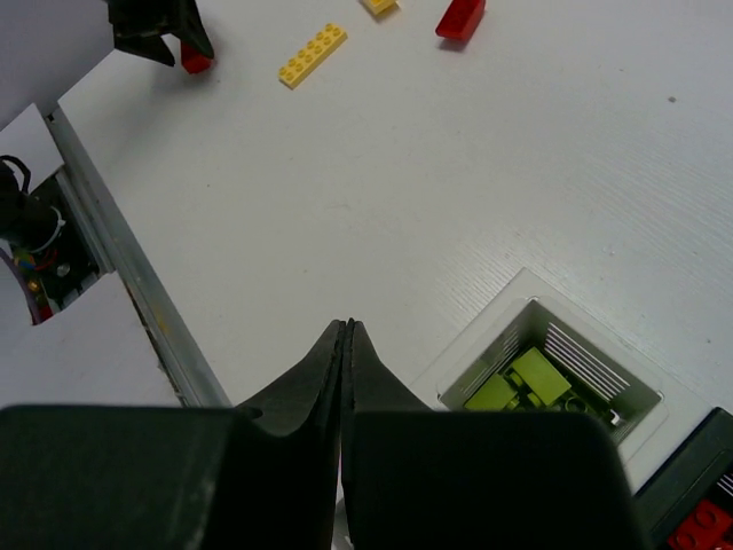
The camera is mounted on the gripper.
Horizontal direction for moving the yellow brick @ (329,39) to the red lego @ (701,532)? (left/right)
Answer: right
Does the lime green brick @ (538,372) exceed the width that fits between gripper fingers opened to 4 cm? Yes or no?
Answer: no
left or right: which way does the red lego @ (701,532) go to reach the lime green brick @ (538,372)?
Answer: left
Answer farther or closer: relative to the camera, which way must the yellow brick @ (329,39) move to reach the lime green brick @ (538,372)?
Answer: closer
How does the red lego @ (701,532) compare with the yellow brick @ (329,39) in distance from the camera? Answer farther or closer.
Answer: closer
Looking at the picture, is the lime green brick @ (538,372) down or up from the red lego @ (701,532)? Just say which.
Answer: up
vertically in the picture, does the yellow brick @ (329,39) go down or up to reach the lime green brick @ (538,372)?
Answer: down
